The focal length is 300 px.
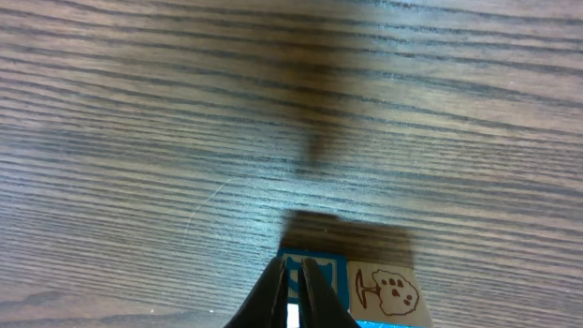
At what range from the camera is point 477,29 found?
0.093 meters

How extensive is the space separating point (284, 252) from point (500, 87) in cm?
10.1

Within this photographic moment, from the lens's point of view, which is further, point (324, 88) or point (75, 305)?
point (75, 305)

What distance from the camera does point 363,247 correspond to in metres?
0.129

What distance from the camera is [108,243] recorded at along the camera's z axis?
0.142m

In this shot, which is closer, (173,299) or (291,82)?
(291,82)

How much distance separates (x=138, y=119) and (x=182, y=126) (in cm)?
1.7

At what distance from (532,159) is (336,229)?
0.076 meters

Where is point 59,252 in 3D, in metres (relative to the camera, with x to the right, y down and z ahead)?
(-0.114, 0.043, 0.147)

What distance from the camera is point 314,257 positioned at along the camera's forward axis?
13.0 cm

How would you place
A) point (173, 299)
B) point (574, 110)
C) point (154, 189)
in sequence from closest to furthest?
point (574, 110)
point (154, 189)
point (173, 299)

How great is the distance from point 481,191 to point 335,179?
2.17 inches

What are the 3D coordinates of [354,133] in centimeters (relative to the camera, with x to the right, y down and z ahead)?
(2.3, -1.1, 11.0)

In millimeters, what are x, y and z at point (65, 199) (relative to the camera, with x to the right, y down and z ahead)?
(-100, 16, 134)

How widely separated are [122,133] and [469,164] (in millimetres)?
132

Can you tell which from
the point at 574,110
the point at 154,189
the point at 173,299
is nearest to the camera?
the point at 574,110

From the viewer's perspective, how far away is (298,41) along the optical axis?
0.099 meters

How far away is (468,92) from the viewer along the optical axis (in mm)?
100

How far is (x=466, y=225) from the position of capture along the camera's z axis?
0.120 metres

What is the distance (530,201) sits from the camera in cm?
11.4

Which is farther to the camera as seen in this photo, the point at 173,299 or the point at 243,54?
the point at 173,299

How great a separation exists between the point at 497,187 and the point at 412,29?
0.220 feet

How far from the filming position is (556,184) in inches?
4.33
